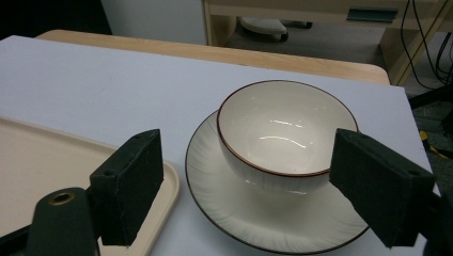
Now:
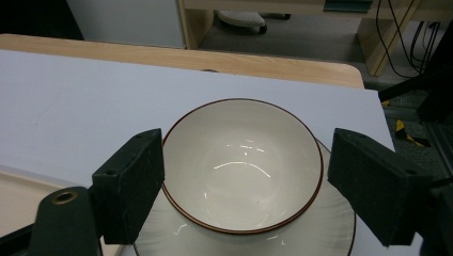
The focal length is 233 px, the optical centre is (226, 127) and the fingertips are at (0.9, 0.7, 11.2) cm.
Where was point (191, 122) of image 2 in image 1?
[241, 97]
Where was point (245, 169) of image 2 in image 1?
[282, 142]
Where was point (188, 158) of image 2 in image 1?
[236, 128]
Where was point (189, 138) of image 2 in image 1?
[238, 110]
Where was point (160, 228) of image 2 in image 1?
[210, 187]
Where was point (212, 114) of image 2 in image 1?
[257, 92]
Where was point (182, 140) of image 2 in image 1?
[232, 112]
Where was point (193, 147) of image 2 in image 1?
[241, 119]
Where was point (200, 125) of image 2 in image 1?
[247, 100]
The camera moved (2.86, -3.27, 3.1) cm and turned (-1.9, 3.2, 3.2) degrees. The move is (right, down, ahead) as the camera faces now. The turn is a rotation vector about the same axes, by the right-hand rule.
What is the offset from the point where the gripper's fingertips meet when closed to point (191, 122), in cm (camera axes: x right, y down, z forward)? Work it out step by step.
Match in image 1: (241, 97)
Lens distortion: small
With the camera's turn undone = (241, 97) rotated by (1.9, -3.2, -3.2) degrees = (226, 89)
Disparity in x = 226 - 191 = 35 px
Pixels from centre = 226 - 226 = 0 px
Depth = (focal length * move right - pixels from centre * move ahead) / disparity = (233 * 2.86 - 0 * 3.1) / 35 = (666.38 - 0) / 35 = 666.38 / 35 = 19.0 cm
Right of the camera = (x - centre x) * depth / focal length = (191 - 226) * 19.0 / 233 = -2.9 cm
Down from the camera = (y - centre y) * depth / focal length = (122 - 127) * 19.0 / 233 = -0.4 cm
From the fingertips = (right, down, depth) - fingertips = (-2.9, -0.4, 19.0) - (0.9, 0.7, 11.2) = (-3.8, -1.1, 7.8) cm
Would closing now pinch that exact spot? no
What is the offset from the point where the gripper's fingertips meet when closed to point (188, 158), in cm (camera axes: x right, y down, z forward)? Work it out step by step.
Match in image 1: (236, 128)
Lens distortion: small
With the camera's turn undone = (236, 128) rotated by (1.9, -3.2, -3.2) degrees = (223, 120)
Disparity in y = 120 - 158 = -38 px
Pixels from centre = 120 - 127 = -7 px
Depth = (focal length * move down - pixels from centre * move ahead) / disparity = (233 * (-3.27) - (-7) * 3.1) / (-38) = (-761.91 - (-21.7)) / (-38) = -740.21 / (-38) = 19.5 cm
Right of the camera = (x - centre x) * depth / focal length = (188 - 226) * 19.5 / 233 = -3.2 cm
Down from the camera = (y - centre y) * depth / focal length = (158 - 127) * 19.5 / 233 = 2.6 cm
From the fingertips = (right, down, depth) - fingertips = (-3.2, 2.6, 19.5) - (0.9, 0.7, 11.2) = (-4.1, 1.9, 8.3) cm
Would closing now pinch that exact spot? no
